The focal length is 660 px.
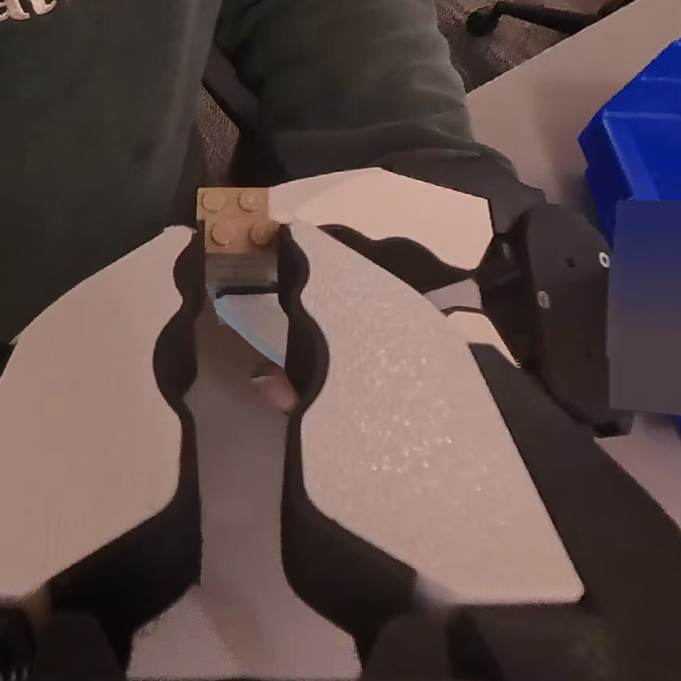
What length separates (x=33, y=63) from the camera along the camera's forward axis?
21.0 centimetres

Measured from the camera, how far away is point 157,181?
0.301m

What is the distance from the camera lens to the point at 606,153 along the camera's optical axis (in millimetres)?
409

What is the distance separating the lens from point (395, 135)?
0.333m

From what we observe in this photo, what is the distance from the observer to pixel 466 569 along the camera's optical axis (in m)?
0.071

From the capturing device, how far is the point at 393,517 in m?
0.074

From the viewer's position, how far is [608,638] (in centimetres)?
6.7

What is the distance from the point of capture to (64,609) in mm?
63

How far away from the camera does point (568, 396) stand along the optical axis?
0.208m

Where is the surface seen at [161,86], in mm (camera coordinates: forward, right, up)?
(266, -79, 112)
